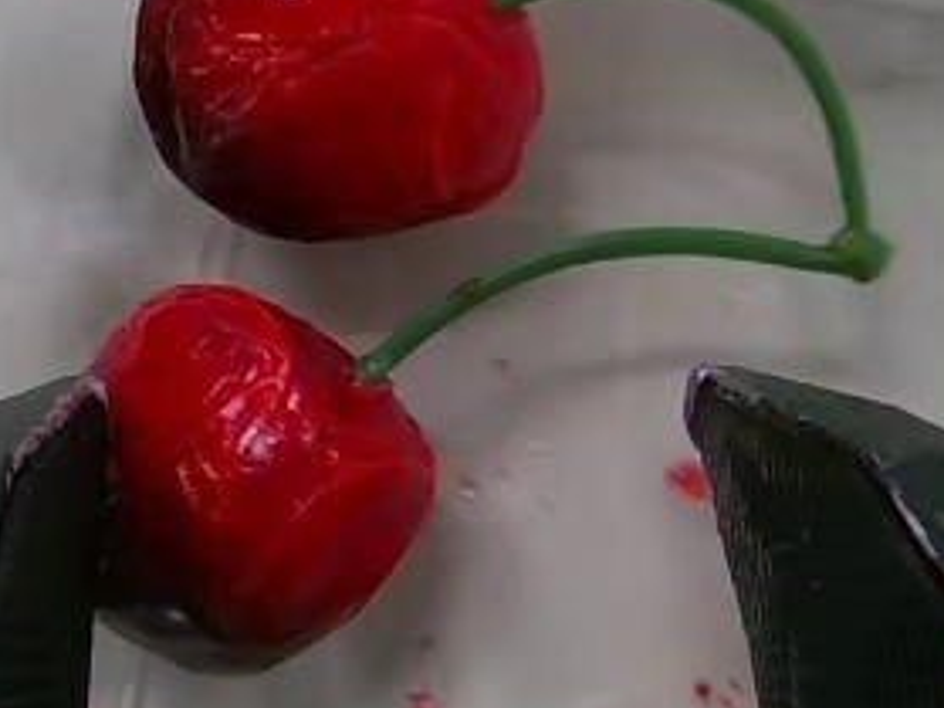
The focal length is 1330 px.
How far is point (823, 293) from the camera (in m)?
0.11
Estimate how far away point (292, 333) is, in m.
0.11
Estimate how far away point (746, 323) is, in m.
0.11
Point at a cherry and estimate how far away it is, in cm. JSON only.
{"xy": [258, 469], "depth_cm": 10.0}
